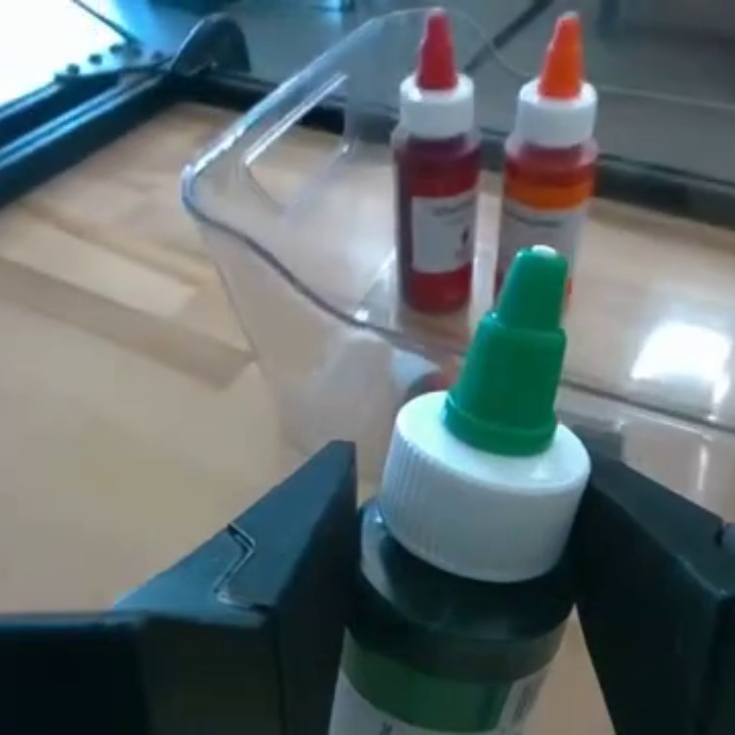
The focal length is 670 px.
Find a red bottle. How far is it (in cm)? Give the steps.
Position in the image: (437, 141)
Edges: (395, 160), (478, 160)
Size in the image = 478 - 395 = 83 px
Real size ~ 3.2 cm
Distance from the camera = focal length * real size / size in the image = 670 * 3.2 / 83 = 25.8 cm
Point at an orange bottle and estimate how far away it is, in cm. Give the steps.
Position in the image: (552, 150)
Edges: (504, 150), (594, 157)
Size in the image = sqrt((594 - 504)**2 + (157 - 150)**2) = 90 px
Real size ~ 3.3 cm
Distance from the camera = focal length * real size / size in the image = 670 * 3.3 / 90 = 24.6 cm
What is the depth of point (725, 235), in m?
0.343
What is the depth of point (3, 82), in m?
0.506
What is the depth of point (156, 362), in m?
0.288
